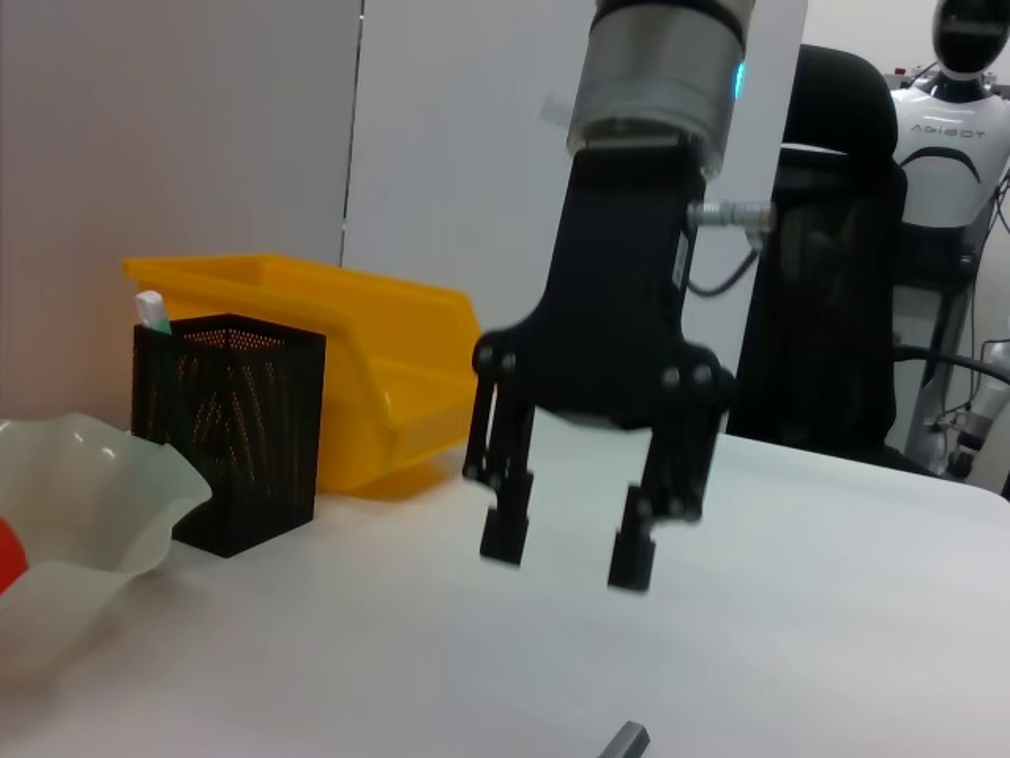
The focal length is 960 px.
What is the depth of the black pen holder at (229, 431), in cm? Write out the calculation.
Physical size ≈ 9.7 cm
Opposite edges: (133, 432), (319, 439)
Size in pixels = √((319 - 133)² + (439 - 432)²) = 186 px
Depth = focal length × physical size / size in pixels = 960 × 9.7 / 186 = 50.1 cm
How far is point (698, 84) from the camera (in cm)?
33.7
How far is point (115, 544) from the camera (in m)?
0.45
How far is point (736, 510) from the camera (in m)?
0.66
